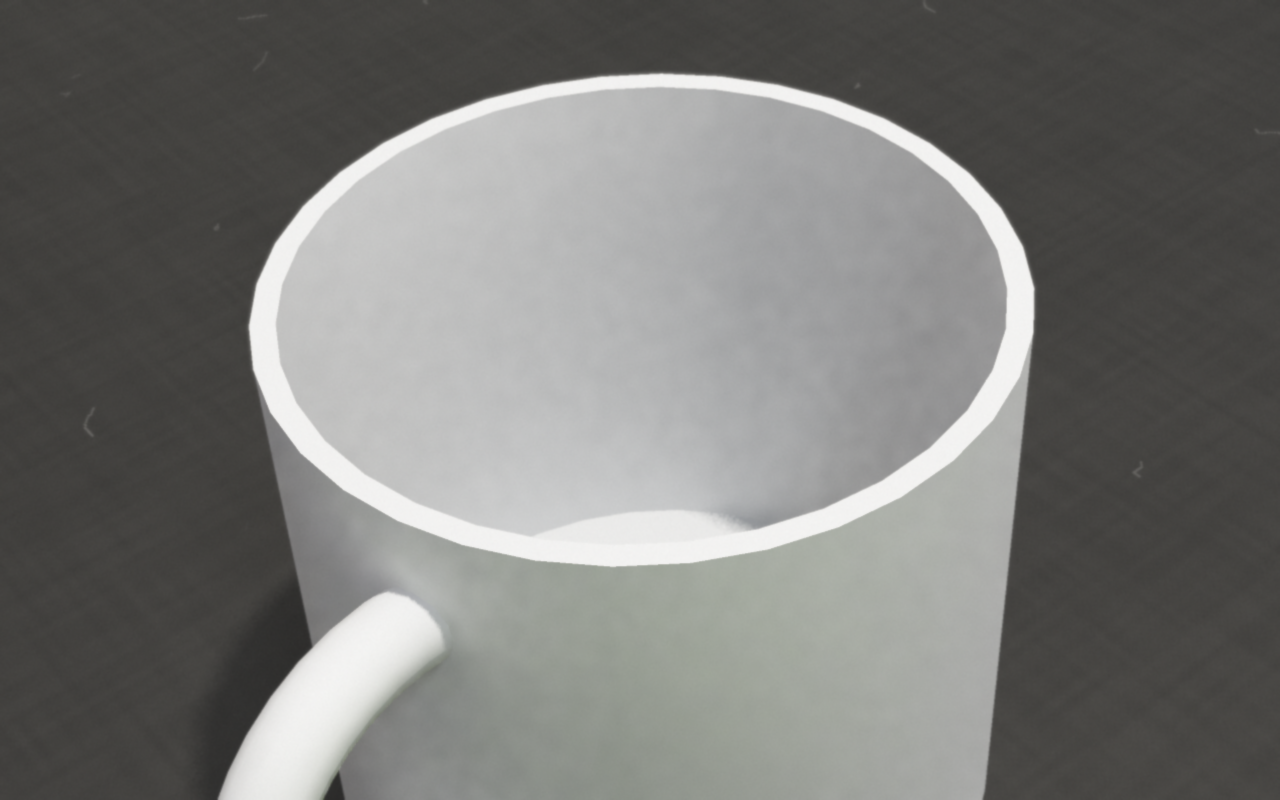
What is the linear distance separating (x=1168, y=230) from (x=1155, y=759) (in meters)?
0.124

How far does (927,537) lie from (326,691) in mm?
66

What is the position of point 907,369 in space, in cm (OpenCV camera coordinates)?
(3.6, -0.4, 28.7)

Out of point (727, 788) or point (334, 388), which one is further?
point (334, 388)

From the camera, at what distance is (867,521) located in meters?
0.218

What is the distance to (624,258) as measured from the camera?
0.298m

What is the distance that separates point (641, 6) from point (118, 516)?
174 mm

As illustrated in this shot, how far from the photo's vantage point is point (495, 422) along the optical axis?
0.309 meters

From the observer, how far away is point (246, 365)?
36.8cm

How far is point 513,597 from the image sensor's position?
8.62 inches

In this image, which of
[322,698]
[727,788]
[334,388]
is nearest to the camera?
[322,698]

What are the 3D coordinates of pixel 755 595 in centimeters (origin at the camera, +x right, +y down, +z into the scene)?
(1.2, 2.0, 21.8)

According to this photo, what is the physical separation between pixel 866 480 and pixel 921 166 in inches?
2.36

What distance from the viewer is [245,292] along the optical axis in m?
0.383

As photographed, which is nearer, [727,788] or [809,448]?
[727,788]

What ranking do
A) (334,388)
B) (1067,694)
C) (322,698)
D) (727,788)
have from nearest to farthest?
(322,698)
(727,788)
(334,388)
(1067,694)

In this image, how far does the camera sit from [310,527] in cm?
23.7

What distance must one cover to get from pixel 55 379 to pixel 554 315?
11.1cm

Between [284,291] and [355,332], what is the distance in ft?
0.083

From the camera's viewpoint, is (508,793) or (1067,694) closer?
(508,793)

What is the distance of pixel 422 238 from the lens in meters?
0.280

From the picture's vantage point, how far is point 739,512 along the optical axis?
0.328m

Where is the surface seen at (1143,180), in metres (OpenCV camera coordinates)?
(0.095, -0.041, 0.398)
